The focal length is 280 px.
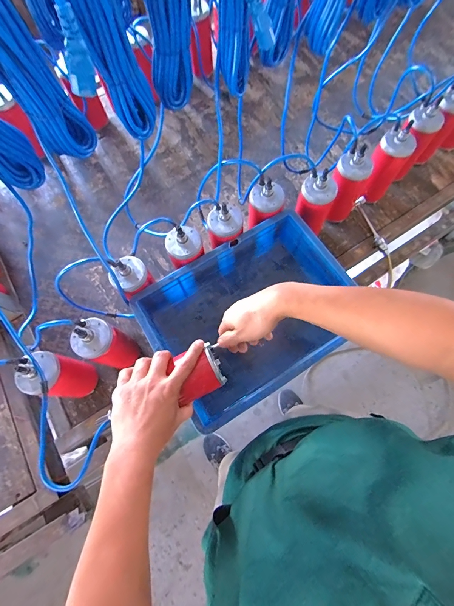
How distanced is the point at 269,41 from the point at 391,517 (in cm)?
50.0

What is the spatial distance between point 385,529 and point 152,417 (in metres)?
0.28

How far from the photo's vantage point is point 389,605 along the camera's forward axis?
17.3cm

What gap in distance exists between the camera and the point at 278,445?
44.4cm

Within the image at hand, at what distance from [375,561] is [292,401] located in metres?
1.19

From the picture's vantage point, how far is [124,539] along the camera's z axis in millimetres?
306

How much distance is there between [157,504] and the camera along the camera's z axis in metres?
1.24

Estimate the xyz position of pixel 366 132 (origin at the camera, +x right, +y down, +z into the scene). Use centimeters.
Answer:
(38.8, -47.4, 79.3)

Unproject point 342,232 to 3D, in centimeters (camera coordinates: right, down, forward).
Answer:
(31.1, -18.8, 76.4)

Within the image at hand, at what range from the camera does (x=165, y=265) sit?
2.461ft

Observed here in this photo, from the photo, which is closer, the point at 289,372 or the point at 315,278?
the point at 289,372

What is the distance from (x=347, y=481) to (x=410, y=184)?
828 mm

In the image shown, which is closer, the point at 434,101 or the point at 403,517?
the point at 403,517

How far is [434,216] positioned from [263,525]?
1082 millimetres

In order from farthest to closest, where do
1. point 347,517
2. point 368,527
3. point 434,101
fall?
point 434,101, point 347,517, point 368,527

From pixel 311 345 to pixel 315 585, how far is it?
420mm

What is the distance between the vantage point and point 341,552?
22.1 cm

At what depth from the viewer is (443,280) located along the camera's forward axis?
151.1 cm

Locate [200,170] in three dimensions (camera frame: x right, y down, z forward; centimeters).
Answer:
(-7.8, -39.5, 84.6)

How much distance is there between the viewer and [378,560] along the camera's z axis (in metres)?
0.20

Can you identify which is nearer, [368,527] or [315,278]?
[368,527]

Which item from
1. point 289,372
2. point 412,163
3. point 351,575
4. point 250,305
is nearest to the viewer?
point 351,575

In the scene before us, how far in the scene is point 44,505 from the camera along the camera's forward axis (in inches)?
22.95
